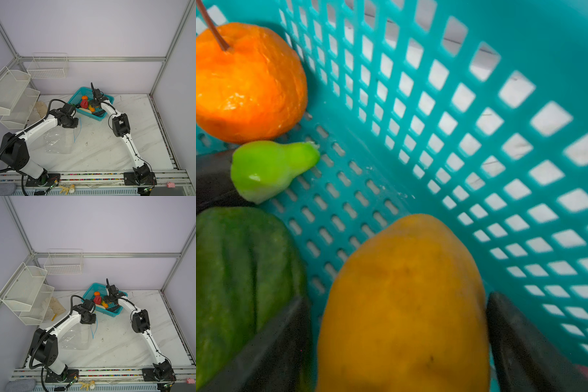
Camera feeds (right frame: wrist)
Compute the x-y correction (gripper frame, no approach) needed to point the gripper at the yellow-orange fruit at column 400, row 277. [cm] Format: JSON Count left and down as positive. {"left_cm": -0.3, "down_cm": -2.7}
